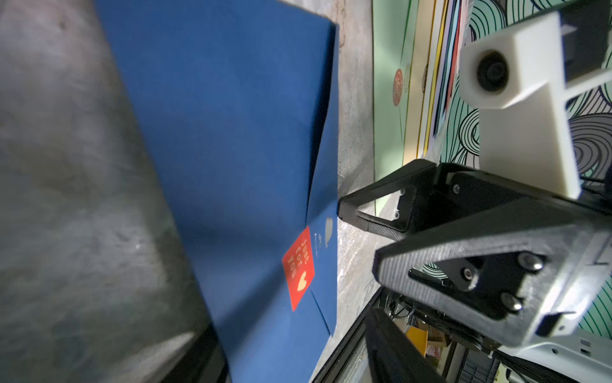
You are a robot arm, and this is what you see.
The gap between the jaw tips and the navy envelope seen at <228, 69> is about nine centimetres.
